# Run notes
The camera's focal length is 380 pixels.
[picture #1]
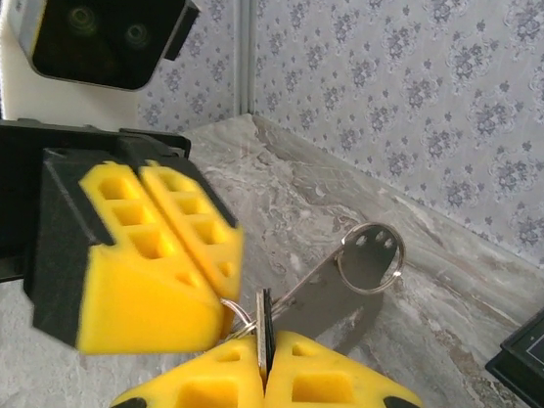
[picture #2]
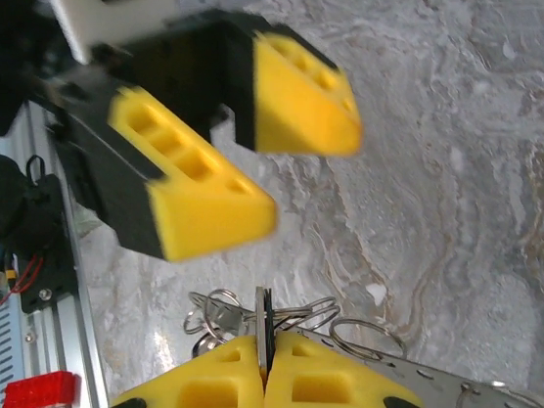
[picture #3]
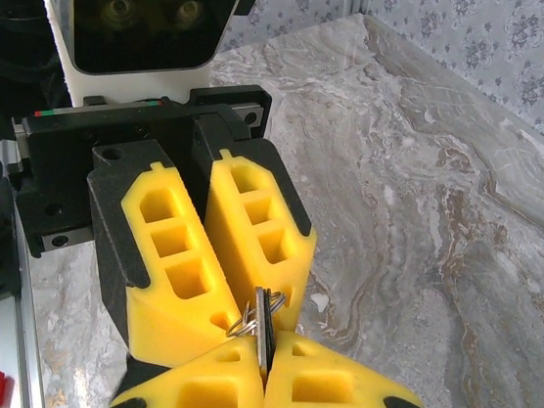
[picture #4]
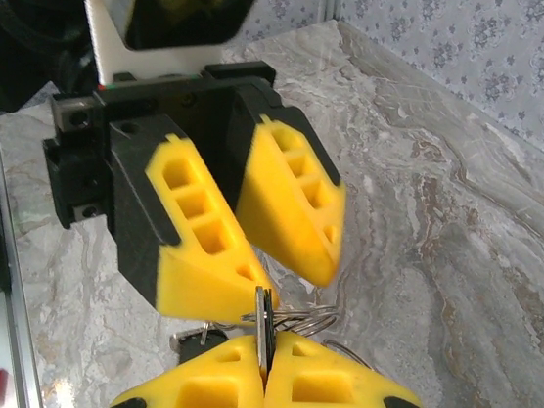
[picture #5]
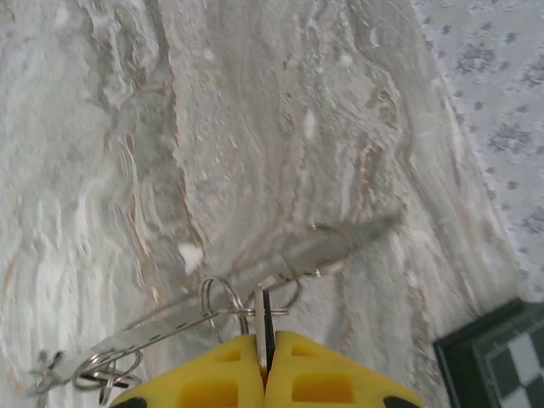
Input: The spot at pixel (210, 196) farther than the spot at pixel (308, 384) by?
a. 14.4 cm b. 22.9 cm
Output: b.
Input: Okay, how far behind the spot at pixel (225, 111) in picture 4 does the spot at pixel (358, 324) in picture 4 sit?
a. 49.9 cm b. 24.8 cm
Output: b.
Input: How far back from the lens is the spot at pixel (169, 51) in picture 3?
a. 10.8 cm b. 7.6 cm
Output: a.
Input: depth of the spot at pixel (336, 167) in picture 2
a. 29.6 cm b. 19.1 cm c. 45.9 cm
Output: c.
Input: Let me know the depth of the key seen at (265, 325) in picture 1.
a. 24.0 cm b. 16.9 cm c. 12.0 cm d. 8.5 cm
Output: d.
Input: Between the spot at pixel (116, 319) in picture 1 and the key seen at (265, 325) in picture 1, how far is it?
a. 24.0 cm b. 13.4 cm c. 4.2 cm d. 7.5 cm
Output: c.
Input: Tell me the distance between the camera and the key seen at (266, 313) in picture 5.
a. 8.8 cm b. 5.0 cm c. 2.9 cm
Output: a.
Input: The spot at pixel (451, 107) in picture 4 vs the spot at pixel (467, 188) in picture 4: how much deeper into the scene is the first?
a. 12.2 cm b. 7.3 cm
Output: a.
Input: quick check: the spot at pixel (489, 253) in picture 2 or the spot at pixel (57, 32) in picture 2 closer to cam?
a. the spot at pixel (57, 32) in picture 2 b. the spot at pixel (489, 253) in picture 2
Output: a.
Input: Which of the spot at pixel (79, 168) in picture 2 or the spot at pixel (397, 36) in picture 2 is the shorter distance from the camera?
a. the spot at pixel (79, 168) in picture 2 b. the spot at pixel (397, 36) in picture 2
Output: a.
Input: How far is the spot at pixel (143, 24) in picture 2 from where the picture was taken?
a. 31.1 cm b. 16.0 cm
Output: b.
